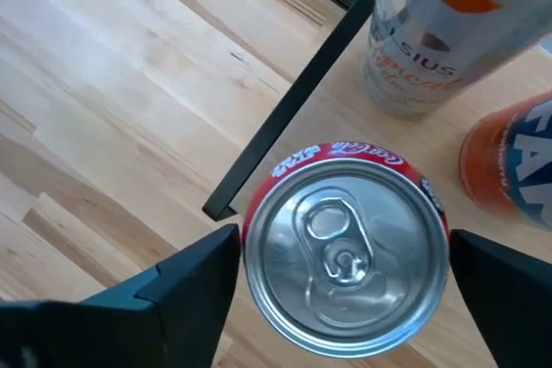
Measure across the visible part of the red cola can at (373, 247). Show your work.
Real size ≈ 5.8 cm
Opposite edges: (243, 253), (447, 245)
Apparent size = √((447 - 243)² + (253 - 245)²) = 204 px
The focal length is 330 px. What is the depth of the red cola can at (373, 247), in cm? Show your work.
Distance from the camera = focal length × real size / apparent size = 330 × 5.8 / 204 = 9.4 cm
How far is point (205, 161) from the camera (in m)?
0.368
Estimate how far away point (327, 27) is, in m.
0.355
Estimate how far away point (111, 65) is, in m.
0.370
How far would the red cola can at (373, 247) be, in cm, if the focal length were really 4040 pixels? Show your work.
Distance from the camera = focal length × real size / apparent size = 4040 × 5.8 / 204 = 114.9 cm
